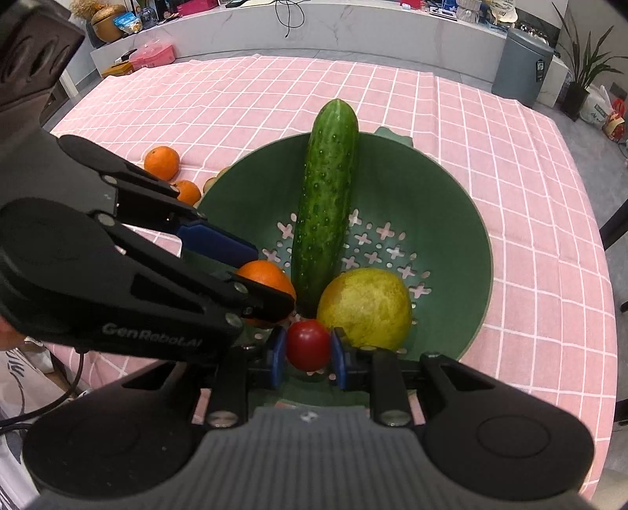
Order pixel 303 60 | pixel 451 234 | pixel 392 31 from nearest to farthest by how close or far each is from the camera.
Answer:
pixel 451 234 → pixel 303 60 → pixel 392 31

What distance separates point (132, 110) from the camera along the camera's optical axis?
0.433m

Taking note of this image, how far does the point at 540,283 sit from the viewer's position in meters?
0.220

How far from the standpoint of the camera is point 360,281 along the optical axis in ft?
0.572

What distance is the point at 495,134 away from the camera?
324mm

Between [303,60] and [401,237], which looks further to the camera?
[303,60]

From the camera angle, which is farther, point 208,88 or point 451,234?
point 208,88

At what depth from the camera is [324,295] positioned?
0.613 ft

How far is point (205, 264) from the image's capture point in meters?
0.185

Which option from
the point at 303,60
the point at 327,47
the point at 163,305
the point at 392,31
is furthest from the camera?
the point at 327,47

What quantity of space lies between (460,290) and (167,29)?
7.138 ft

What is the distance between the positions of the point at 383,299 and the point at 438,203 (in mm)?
91

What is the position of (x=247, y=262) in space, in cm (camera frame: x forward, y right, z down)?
(18.4, -4.0, 0.0)

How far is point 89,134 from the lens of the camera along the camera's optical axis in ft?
1.379

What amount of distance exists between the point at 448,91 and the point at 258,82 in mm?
312

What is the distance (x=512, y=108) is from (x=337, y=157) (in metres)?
0.418

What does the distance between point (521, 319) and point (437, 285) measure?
0.320 feet

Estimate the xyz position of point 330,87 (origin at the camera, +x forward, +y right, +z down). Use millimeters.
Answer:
(388, 32, -265)

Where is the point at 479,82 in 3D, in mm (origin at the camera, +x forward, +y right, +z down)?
(1130, 885, -942)

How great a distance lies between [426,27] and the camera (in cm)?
101.2

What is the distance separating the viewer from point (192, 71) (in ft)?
1.567

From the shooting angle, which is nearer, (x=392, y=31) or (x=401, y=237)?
(x=401, y=237)

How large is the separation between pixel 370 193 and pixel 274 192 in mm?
80
